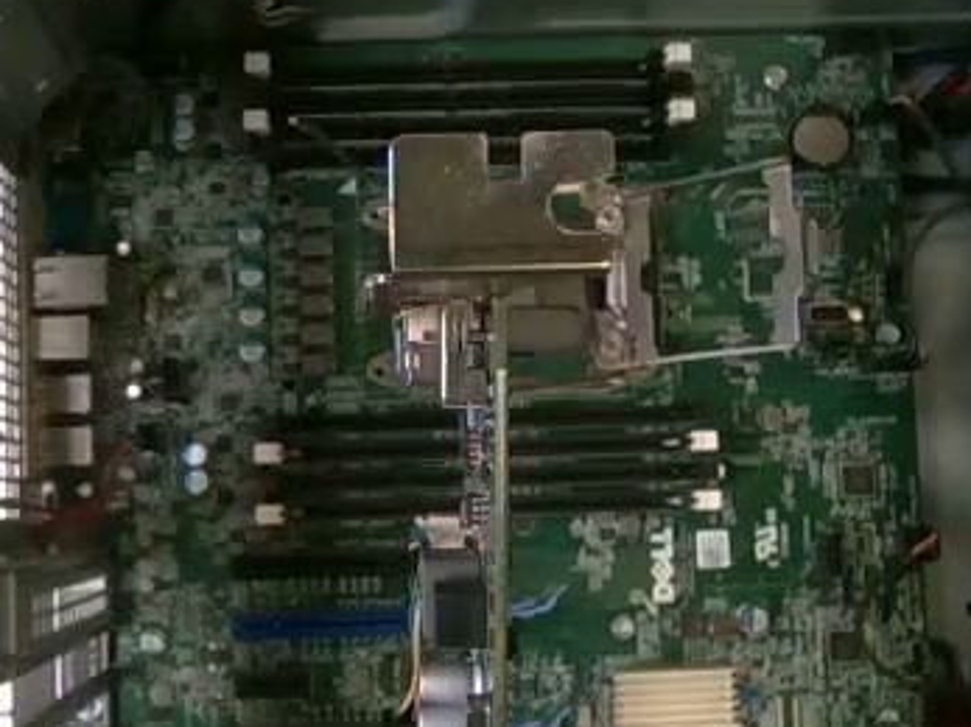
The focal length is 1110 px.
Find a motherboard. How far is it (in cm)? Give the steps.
Pixel: (720, 541)
Endpoints: (99, 507), (912, 456)
Size in the image = sqrt((912 - 99)^2 + (507 - 456)^2) = 815 px
True size: about 28.9 cm
Depth = focal length * true size / size in the image = 1110 * 28.9 / 815 = 39.4 cm
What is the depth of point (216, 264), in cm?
39.3
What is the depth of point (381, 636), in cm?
38.7
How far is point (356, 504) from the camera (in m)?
0.387
